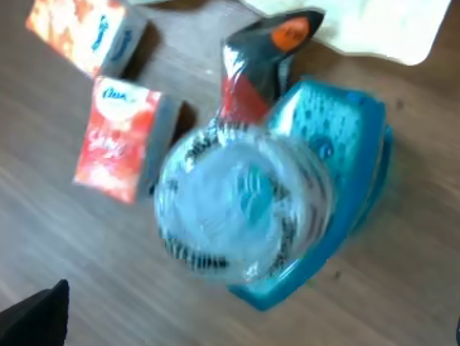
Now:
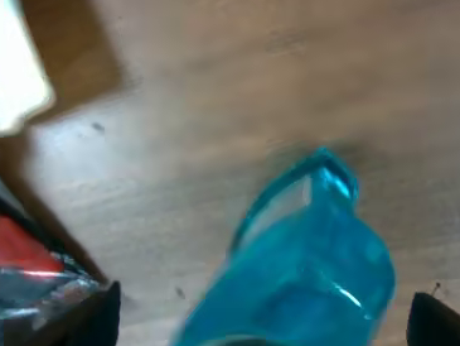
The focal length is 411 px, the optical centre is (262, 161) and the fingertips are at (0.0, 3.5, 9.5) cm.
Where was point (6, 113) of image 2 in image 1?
[354, 37]
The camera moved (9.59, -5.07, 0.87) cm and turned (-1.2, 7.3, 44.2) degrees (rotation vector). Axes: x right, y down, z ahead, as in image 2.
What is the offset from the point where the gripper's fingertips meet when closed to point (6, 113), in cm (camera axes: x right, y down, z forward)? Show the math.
Match in image 1: (354, 37)
Lens distortion: small
Without the rotation = (354, 37) rotated by (1.2, -7.3, -44.2) degrees = (191, 19)
Shift in x = 191 - 6 = 185 px
Pixels from centre = 191 - 262 = -71 px
Depth = (focal length · move right - pixels from centre · move ahead) / shift = (411 · 9.59 - (-71) · 0.87) / 185 = (3941.49 - (-61.77)) / 185 = 4003.26 / 185 = 21.6 cm
Right of the camera ≈ -13.6 cm
Down from the camera ≈ -2.6 cm
Offset = (right, down, depth) - fingertips = (-13.6, -2.6, 21.6) - (0.0, 3.5, 9.5) = (-13.6, -6.1, 12.1) cm
Between the fingers? no
